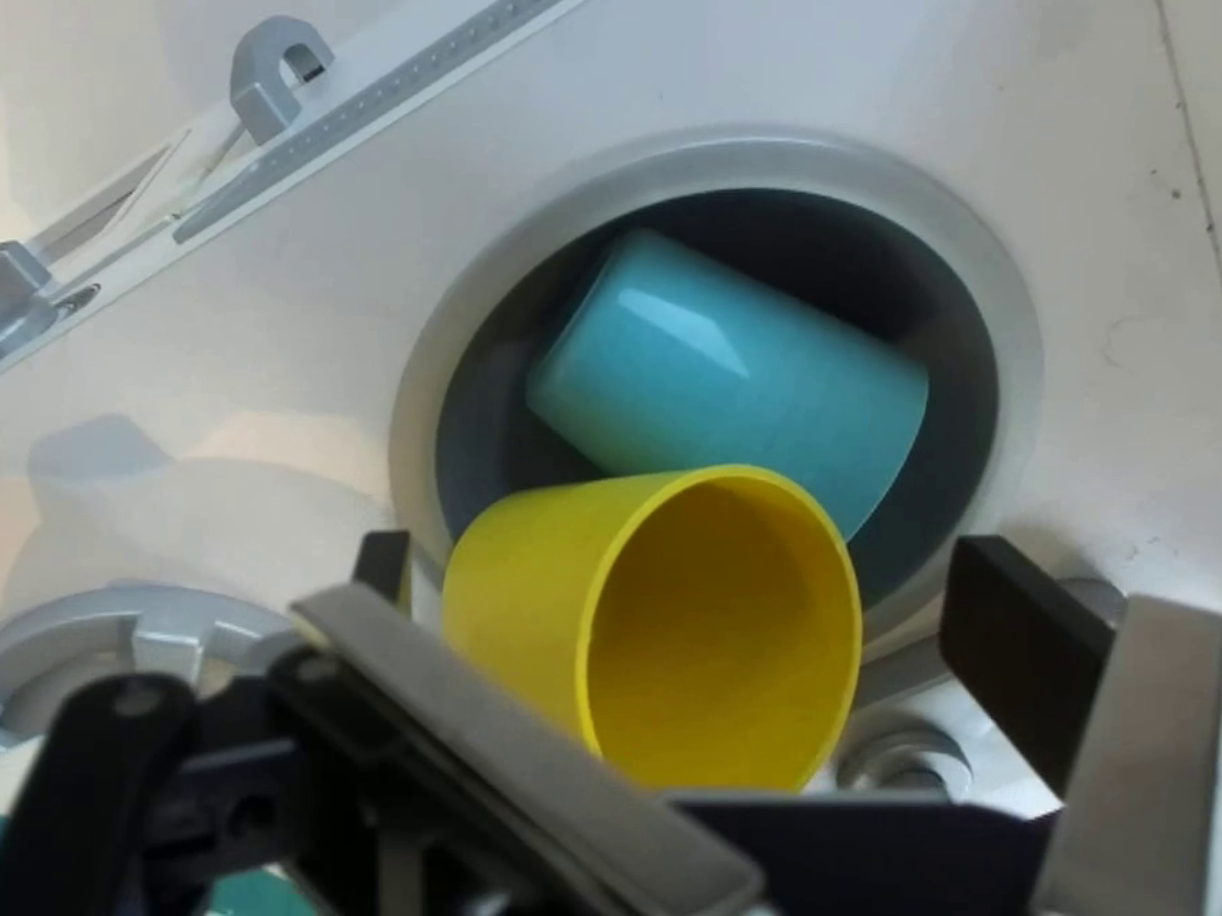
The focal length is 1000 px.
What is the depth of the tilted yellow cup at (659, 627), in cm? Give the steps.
Actual size ≈ 9.8 cm
Endpoints: (444, 627), (861, 627)
Size in pixels = 861 - 444 = 417 px
Distance = focal length × actual size / size in pixels = 1000 × 9.8 / 417 = 23.5 cm
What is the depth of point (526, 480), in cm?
27.5
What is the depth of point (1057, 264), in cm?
23.1
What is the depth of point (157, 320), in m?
0.23
